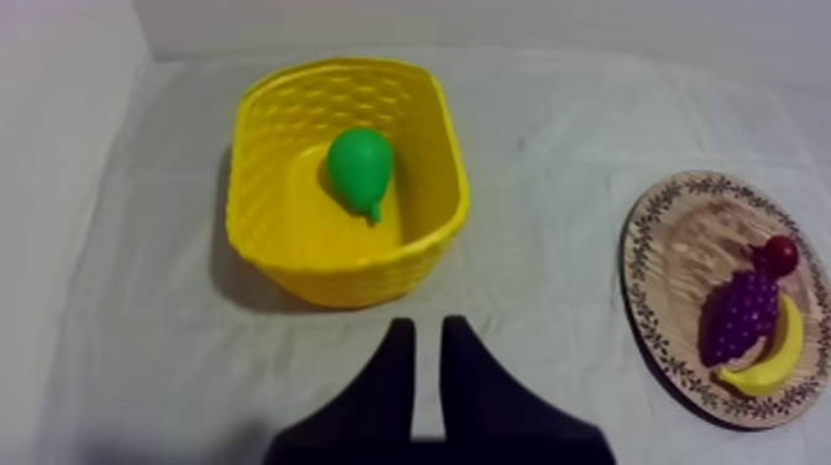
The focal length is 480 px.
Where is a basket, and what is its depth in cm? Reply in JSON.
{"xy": [327, 271], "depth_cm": 33.5}
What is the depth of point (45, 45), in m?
0.367
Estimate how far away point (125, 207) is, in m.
0.488
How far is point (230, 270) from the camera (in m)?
0.454
